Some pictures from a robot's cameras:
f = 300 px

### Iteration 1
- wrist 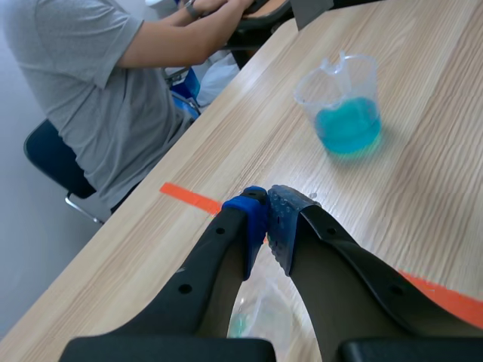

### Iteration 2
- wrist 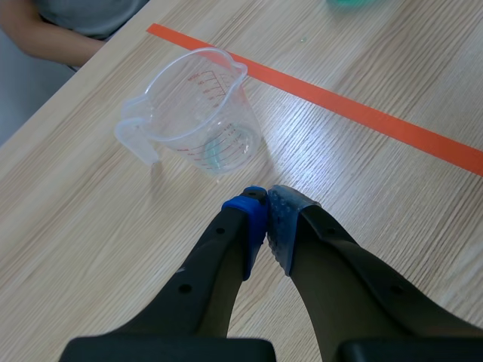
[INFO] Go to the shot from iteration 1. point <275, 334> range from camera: 27 cm
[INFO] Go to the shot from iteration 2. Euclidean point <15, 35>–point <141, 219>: 65 cm
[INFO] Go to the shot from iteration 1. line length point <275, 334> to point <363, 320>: 23 cm
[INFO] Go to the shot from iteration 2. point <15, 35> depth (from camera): 66 cm
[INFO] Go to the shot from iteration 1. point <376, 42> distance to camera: 50 cm
